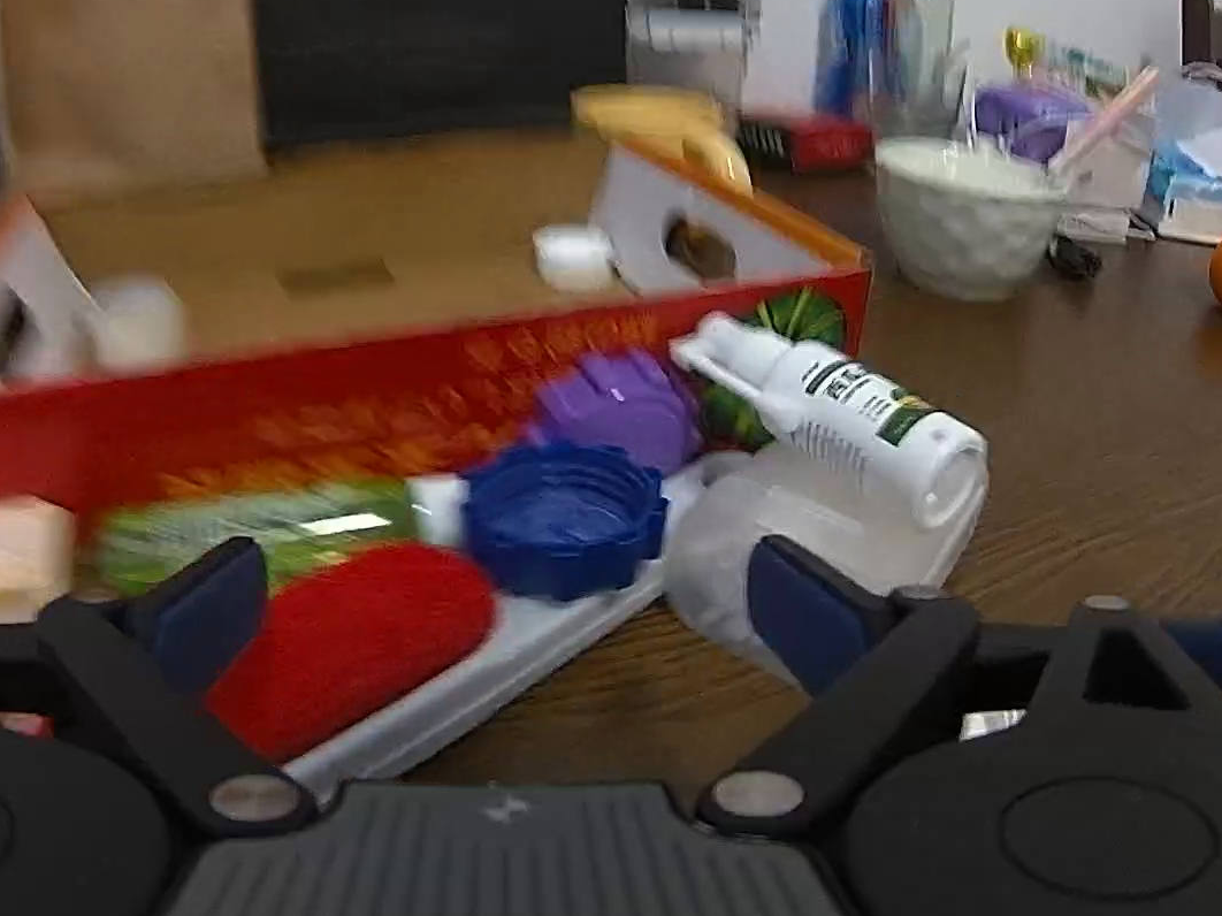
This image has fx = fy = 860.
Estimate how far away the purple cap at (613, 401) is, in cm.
25.9
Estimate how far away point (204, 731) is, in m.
0.069
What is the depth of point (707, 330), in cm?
25.6
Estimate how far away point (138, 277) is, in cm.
43.5
